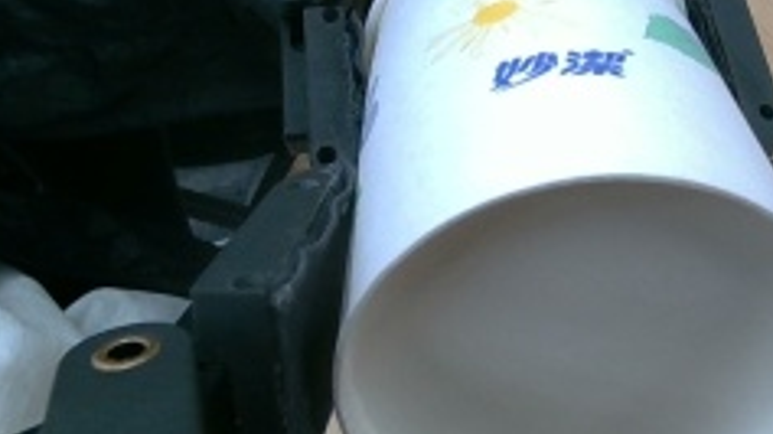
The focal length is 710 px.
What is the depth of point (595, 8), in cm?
8.4
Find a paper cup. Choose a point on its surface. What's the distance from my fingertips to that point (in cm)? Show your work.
Where the fingertips would meet: pixel (553, 217), depth ≈ 11.2 cm
Paper cup: pixel (598, 331), depth ≈ 7.2 cm
Forward = object depth − fingertip depth = 7.2 − 11.2 = -4.0 cm
Right of the fingertips ≈ 0.1 cm
Down from the fingertips ≈ 0.9 cm
Straight-line distance = √(forward² + right² + down²) = √((-4.0)² + 0.1² + 0.9²) = 4.1 cm
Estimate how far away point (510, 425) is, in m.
0.08
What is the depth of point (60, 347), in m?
0.28
